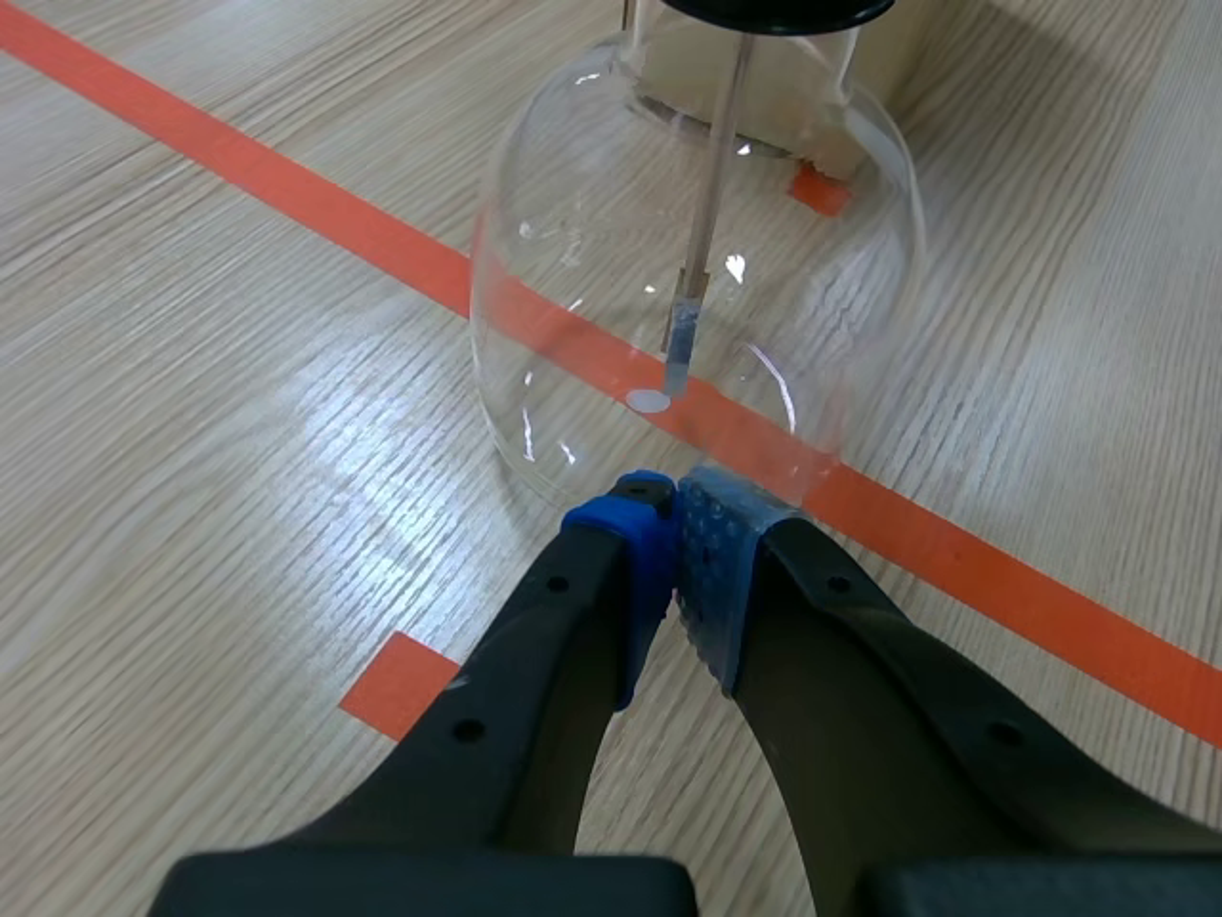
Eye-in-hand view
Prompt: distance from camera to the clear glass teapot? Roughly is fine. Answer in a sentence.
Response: Its depth is about 106 mm.

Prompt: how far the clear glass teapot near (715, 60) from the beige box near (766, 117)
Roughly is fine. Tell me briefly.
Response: Roughly 12 mm in a straight line.

